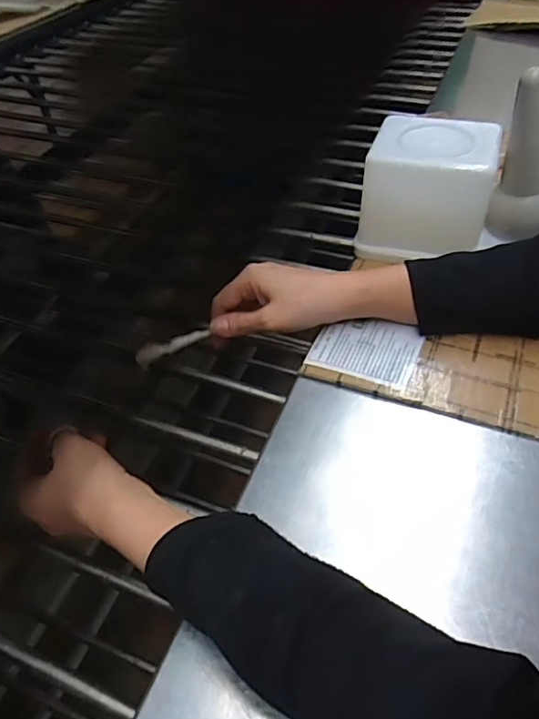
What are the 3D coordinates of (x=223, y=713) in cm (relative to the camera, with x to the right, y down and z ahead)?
(-2.4, 18.5, 26.8)

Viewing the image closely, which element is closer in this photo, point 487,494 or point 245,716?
point 245,716

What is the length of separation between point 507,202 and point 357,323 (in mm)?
181

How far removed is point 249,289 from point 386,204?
157mm

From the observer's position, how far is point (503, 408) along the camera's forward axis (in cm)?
38.8

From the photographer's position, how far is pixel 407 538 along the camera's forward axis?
0.334 metres

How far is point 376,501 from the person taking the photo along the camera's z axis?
35.0cm

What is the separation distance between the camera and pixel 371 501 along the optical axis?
351 millimetres

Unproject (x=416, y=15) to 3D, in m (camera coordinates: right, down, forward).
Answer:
(0.401, -0.932, 1.444)

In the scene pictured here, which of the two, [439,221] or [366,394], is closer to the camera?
[366,394]

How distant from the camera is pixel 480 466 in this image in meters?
0.359

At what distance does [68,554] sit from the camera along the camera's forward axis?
14.57 inches

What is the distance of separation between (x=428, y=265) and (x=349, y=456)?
0.176m

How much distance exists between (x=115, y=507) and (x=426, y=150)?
38.9 centimetres

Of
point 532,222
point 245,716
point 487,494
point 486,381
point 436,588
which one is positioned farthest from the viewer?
point 532,222

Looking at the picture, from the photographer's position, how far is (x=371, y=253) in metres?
0.519

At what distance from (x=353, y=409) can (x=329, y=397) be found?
22 millimetres

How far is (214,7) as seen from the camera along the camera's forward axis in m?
1.513

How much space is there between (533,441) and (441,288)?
0.138 metres

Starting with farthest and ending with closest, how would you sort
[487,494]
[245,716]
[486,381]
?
[486,381] > [487,494] > [245,716]

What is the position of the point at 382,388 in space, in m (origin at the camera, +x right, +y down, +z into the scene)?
(0.089, 0.023, 0.407)

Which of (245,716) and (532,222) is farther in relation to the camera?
(532,222)

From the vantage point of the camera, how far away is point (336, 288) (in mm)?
423
